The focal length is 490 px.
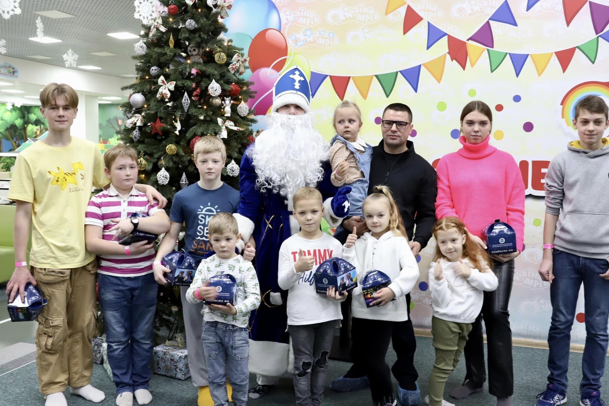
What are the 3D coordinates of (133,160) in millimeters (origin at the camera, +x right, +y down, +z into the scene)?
(-1038, -261, 2996)

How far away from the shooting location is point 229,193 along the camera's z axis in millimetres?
3040

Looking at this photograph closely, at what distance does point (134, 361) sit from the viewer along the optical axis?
3135mm

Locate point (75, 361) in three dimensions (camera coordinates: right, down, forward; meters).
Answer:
(-1.45, 1.01, 3.12)

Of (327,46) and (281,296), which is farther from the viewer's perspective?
(327,46)

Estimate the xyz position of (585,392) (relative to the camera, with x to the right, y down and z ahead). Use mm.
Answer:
(1696, 1142, 2902)

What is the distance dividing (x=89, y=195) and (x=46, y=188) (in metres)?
0.24

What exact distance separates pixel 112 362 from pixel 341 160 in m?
1.90

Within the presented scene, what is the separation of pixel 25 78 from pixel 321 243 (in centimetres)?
1404

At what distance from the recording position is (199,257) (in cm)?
299

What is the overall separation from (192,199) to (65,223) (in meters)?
0.74

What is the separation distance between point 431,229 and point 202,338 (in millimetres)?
1466

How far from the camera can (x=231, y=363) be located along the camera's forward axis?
2723 millimetres

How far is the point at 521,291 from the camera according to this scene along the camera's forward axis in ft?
13.5

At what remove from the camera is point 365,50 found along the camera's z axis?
432cm

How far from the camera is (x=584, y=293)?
289 cm

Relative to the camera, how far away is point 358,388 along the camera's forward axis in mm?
3260

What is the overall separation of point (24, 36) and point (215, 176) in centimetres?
980

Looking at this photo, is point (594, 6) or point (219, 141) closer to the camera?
point (219, 141)

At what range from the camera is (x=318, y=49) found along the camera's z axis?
14.6 ft

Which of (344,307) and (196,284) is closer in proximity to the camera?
(196,284)

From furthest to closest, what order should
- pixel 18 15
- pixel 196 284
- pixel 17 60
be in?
1. pixel 17 60
2. pixel 18 15
3. pixel 196 284

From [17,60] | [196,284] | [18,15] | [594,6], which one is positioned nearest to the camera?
[196,284]
